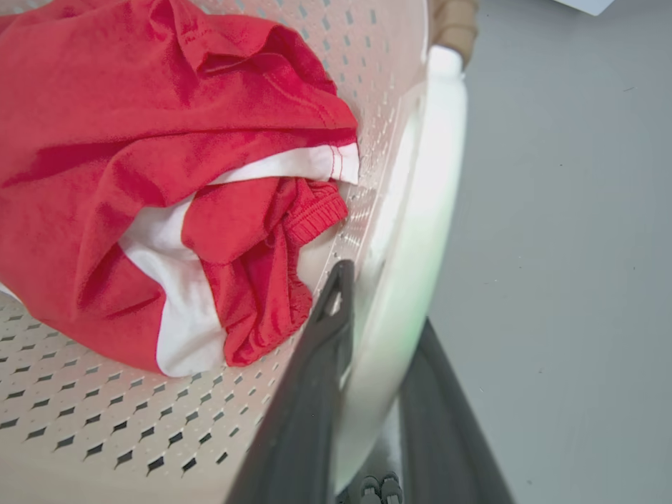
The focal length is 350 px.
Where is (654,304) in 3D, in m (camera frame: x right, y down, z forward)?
(0.429, 0.071, 0.437)

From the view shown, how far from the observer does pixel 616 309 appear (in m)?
0.437

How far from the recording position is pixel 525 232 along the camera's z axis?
449 millimetres

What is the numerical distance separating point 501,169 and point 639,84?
25.0 cm

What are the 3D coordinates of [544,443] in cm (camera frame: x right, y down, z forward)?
(25.5, 23.6, 41.2)

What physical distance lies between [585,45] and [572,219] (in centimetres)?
25.7

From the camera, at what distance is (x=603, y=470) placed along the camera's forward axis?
0.408 metres

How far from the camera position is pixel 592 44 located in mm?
467

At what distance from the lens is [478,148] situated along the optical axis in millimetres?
464

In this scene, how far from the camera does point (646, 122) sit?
1.506ft

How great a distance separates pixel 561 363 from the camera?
0.428 metres

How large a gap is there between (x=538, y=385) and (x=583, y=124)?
1.187 ft

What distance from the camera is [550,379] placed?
0.425 metres

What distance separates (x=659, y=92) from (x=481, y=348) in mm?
455

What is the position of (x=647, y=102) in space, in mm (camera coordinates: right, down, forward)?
(447, -215, 461)

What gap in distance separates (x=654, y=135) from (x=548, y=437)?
0.442 meters

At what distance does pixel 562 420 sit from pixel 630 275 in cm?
21.5

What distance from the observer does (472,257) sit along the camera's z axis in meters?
0.446
